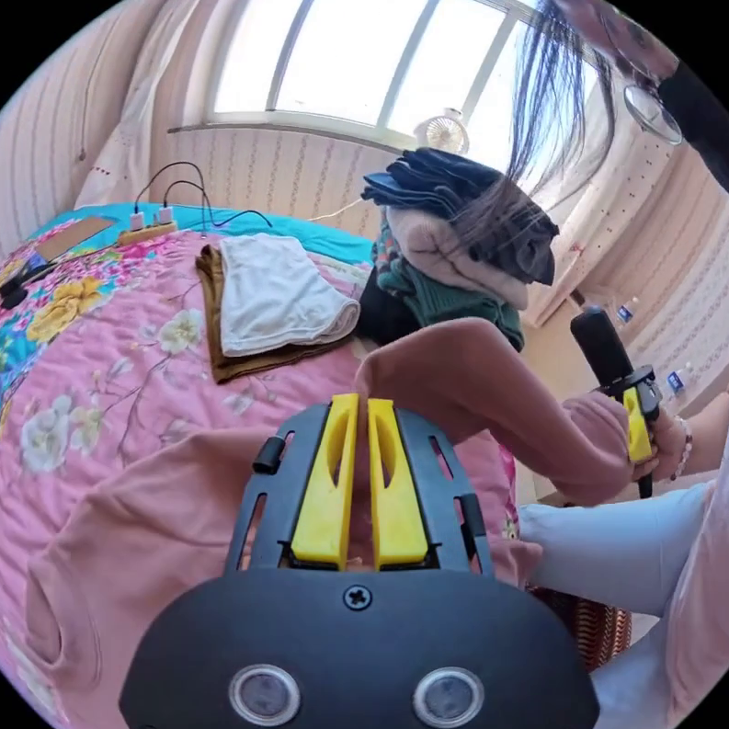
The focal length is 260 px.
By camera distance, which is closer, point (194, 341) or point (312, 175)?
point (194, 341)

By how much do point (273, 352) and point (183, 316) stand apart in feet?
0.576

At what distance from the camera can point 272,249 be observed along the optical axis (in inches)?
20.02

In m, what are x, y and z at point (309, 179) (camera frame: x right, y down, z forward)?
(-0.272, -0.927, 1.106)

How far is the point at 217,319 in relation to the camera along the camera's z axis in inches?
14.33

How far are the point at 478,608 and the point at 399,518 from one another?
0.108 ft

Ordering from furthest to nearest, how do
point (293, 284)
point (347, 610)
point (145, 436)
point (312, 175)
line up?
point (312, 175)
point (293, 284)
point (145, 436)
point (347, 610)

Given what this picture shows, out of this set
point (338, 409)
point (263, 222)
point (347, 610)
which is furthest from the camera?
point (263, 222)

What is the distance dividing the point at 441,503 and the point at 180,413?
0.321 meters

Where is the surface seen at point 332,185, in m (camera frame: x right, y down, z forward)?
(-0.159, -0.894, 1.124)

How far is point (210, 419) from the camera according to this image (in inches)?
11.00

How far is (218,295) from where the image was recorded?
1.307 feet

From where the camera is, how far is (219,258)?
45.7 centimetres

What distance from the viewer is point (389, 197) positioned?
1.166 ft

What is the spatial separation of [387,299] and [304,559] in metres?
0.403

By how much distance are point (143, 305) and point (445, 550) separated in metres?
0.550

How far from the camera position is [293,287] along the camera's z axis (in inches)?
17.71

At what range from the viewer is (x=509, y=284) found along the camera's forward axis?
358 mm

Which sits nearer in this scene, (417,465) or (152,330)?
(417,465)

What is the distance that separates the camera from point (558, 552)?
28.6 centimetres

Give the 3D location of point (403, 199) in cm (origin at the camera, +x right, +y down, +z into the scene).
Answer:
(5.4, -24.0, 33.4)

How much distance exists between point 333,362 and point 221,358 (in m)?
0.168

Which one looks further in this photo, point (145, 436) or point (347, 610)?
point (145, 436)
